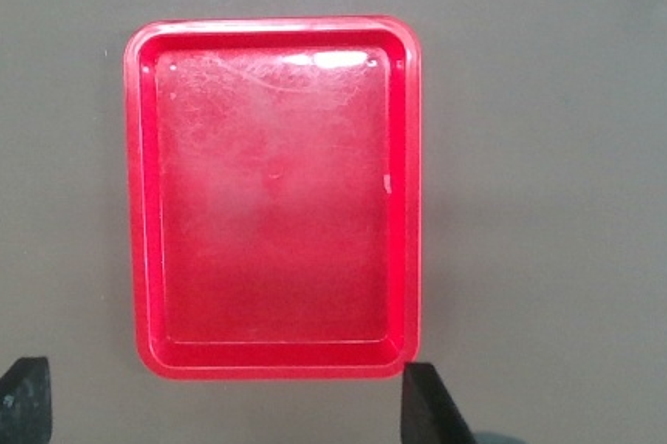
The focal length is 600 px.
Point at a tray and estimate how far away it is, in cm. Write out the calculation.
Position in the image: (273, 127)
Edge pixels: (271, 20), (277, 378)
Span in pixels = √((277 − 271)² + (378 − 20)²) = 358 px
Real span ≈ 33.3 cm
Depth = focal length × real span / span in pixels = 600 × 33.3 / 358 = 55.8 cm
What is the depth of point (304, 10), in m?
0.559
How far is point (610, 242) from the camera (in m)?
0.571
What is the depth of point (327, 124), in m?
0.568
